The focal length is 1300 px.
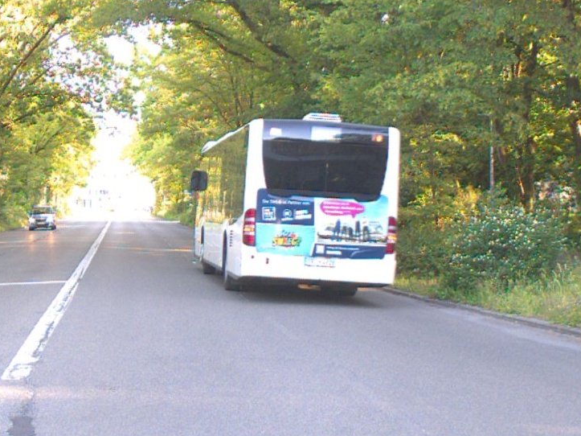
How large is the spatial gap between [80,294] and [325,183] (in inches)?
178

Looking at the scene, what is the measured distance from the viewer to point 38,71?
77.3m

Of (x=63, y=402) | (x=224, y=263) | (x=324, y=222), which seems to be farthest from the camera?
(x=224, y=263)

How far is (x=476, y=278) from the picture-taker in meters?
22.4

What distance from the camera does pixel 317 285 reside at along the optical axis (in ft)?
76.9

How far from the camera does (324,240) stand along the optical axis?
67.9 feet

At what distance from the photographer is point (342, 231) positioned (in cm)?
2076

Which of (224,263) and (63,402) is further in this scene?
(224,263)

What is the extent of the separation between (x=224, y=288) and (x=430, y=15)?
26.7ft

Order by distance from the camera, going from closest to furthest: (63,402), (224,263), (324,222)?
(63,402), (324,222), (224,263)

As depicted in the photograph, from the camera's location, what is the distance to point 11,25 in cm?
6622

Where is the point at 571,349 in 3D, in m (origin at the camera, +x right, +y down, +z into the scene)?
(3.23, 1.45, 15.57)

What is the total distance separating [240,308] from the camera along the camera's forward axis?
19.6 metres

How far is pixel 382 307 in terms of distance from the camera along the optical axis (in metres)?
21.3

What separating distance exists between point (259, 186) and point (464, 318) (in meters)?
3.69

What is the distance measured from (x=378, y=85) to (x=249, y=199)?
22.1ft

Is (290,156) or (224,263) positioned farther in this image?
(224,263)

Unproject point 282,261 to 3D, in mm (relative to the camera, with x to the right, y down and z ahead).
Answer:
(-141, 650, 20599)

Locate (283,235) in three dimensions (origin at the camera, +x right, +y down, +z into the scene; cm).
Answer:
(-12, 26, 2061)

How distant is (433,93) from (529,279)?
18.9 feet

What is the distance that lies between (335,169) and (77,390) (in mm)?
10557

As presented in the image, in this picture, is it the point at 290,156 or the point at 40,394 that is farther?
the point at 290,156

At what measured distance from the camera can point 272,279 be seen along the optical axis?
2102 cm
